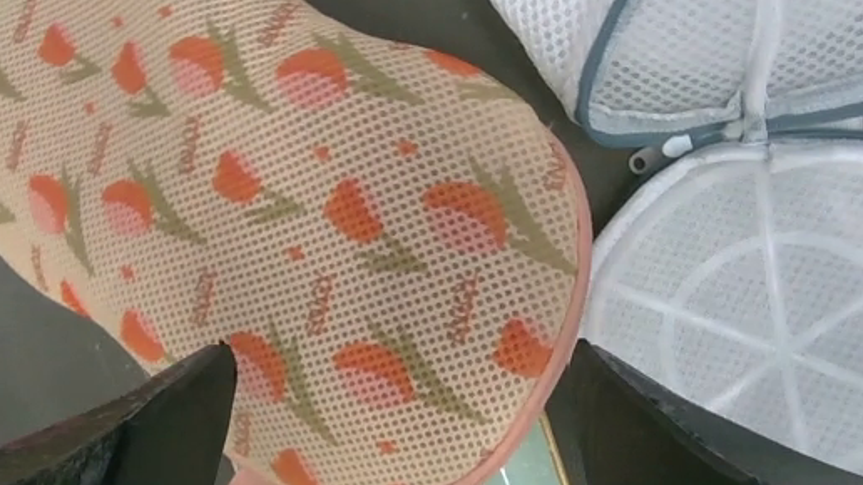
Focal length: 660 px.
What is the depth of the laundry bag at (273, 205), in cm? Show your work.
True span ≈ 17.7 cm
Edge pixels: (109, 334), (458, 60)
Span in pixels = √((458 - 109)² + (334 - 60)²) = 444 px
Depth = focal length · true span / span in pixels = 660 · 17.7 / 444 = 26.3 cm
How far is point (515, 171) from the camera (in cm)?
21.4
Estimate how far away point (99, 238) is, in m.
0.27
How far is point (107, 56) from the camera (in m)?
0.27
